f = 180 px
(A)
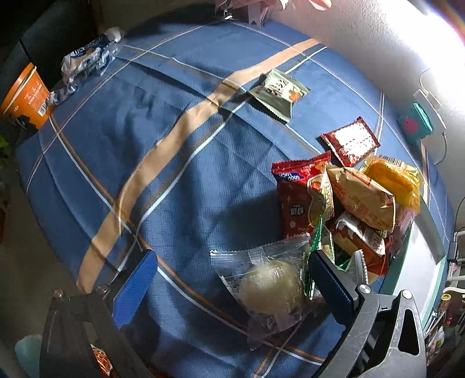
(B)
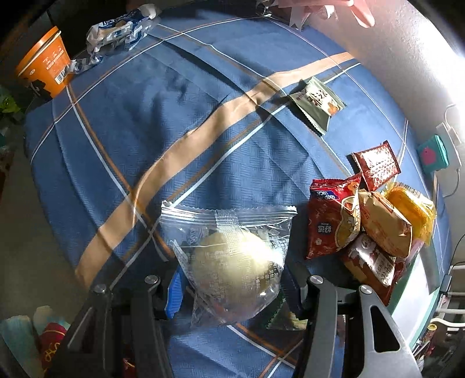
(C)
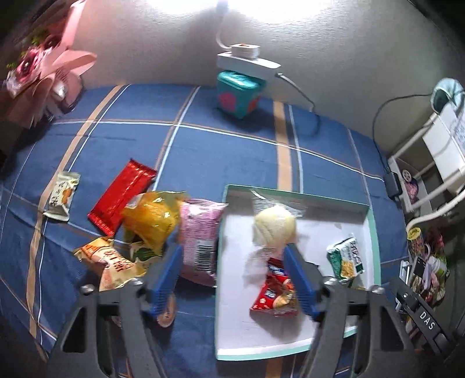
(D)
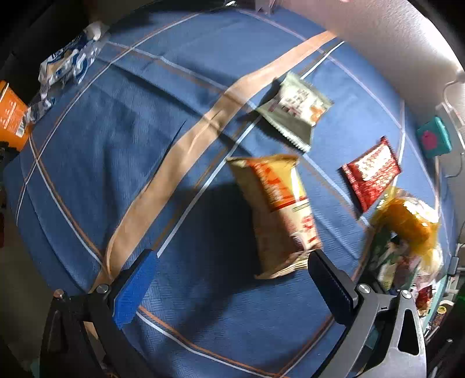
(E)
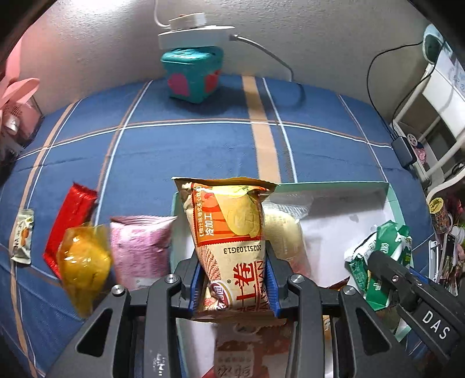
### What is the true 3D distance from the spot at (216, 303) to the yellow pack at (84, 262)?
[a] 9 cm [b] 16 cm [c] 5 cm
a

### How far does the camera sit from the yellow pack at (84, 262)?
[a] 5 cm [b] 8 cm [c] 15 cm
b

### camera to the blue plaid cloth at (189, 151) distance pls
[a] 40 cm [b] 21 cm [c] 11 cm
b

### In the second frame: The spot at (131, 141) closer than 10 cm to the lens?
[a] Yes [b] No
b

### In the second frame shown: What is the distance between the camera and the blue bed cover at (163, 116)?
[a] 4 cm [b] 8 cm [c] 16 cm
c

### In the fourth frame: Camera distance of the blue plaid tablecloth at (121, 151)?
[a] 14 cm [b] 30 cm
a

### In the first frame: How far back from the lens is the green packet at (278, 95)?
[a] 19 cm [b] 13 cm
a

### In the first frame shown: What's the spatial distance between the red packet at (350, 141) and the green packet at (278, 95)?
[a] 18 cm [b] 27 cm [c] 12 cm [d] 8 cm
c

